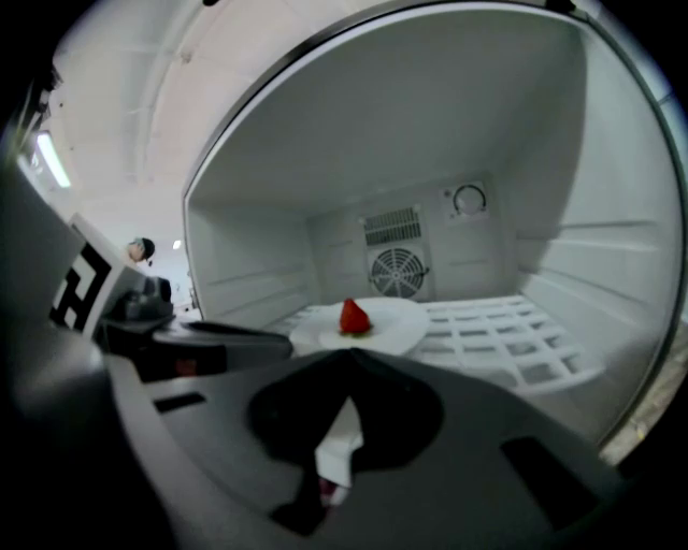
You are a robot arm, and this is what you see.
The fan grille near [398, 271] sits 238 mm from the camera.
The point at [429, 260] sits 222 mm from the camera.
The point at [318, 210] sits 275 mm from the camera.
